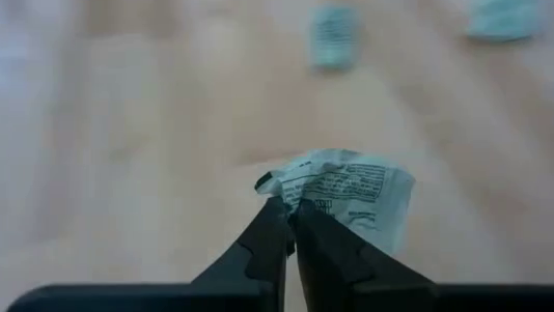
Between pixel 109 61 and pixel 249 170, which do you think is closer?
pixel 249 170

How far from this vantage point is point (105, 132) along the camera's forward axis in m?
0.186

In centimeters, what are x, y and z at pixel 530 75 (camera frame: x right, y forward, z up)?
(13.5, 18.4, 4.3)

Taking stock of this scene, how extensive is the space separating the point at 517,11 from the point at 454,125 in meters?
0.096

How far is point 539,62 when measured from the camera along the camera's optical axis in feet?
0.618

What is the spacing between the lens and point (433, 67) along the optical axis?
0.193 m

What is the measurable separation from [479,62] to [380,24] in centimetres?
6.4

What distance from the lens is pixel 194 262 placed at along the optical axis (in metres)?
0.139

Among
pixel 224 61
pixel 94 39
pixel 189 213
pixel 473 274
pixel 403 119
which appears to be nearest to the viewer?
pixel 473 274

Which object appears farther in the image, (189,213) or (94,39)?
(94,39)

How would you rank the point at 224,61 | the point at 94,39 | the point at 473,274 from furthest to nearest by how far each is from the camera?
1. the point at 94,39
2. the point at 224,61
3. the point at 473,274

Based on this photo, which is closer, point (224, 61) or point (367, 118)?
point (367, 118)

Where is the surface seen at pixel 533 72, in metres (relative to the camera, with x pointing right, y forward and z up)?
(0.137, 0.185, 0.045)

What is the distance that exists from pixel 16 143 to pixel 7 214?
0.048 metres

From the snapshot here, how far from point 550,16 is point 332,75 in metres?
0.139

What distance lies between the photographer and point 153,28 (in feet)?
0.787

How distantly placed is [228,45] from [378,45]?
3.74 inches

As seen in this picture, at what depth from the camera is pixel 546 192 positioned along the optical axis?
0.146 meters

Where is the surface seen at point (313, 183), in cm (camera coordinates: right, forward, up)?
(1.1, 10.7, -0.9)

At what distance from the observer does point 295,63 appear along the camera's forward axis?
0.674 ft

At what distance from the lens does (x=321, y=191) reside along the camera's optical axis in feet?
0.356

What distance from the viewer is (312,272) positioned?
8.1cm

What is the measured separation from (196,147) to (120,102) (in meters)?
0.065
